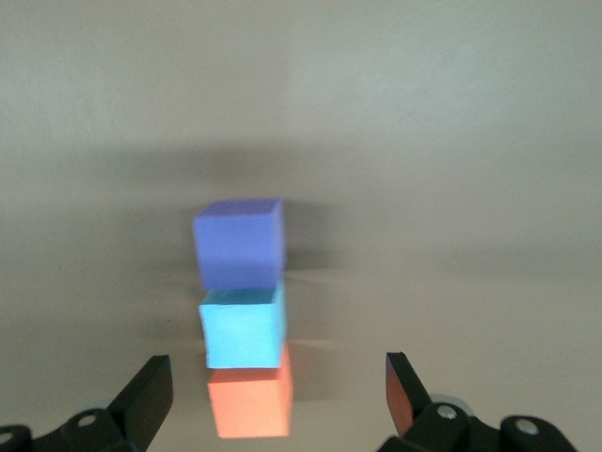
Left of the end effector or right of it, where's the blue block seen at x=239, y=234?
Left

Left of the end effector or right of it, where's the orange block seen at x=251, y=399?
Left

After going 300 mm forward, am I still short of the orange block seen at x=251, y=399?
No

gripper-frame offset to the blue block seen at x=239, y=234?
Left: 34 mm, up: 43 mm, forward: 103 mm

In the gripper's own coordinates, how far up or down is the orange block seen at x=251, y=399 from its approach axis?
Down: 103 mm

